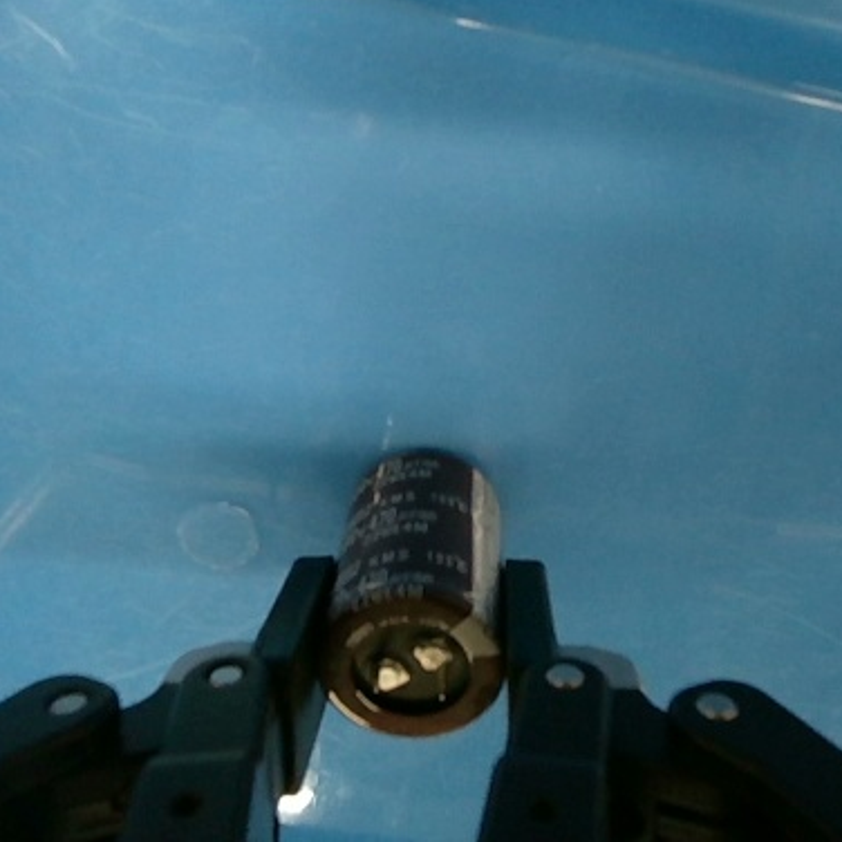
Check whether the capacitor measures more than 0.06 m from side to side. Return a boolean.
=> false
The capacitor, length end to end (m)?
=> 0.049 m
